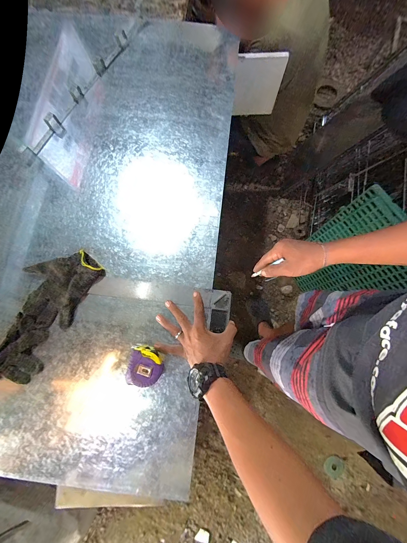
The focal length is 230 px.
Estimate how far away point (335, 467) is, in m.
1.146
